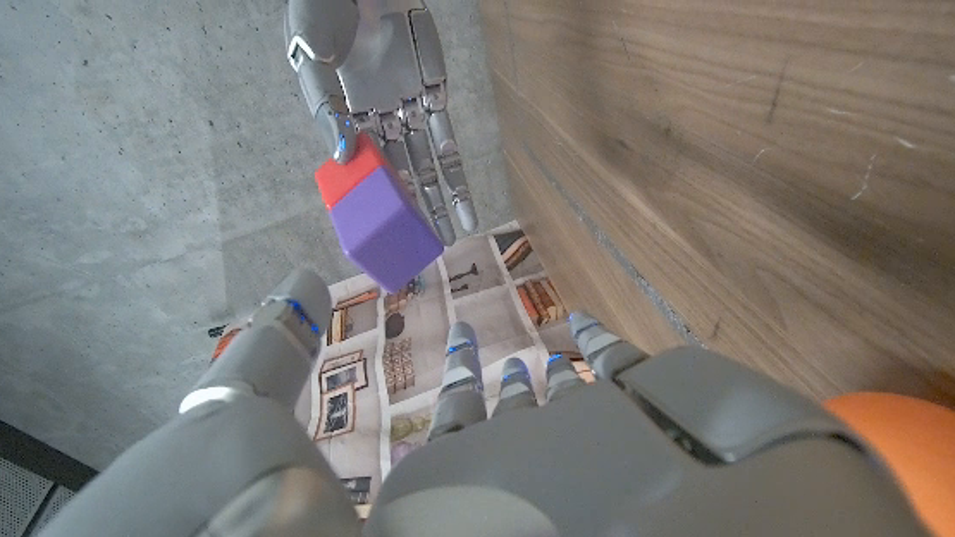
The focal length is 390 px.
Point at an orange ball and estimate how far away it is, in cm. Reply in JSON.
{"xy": [923, 486], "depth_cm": 13.0}
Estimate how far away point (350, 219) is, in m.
0.201
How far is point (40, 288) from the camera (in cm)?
90.5
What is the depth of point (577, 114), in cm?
44.3
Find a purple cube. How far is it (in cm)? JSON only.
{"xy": [386, 231], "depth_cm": 19.2}
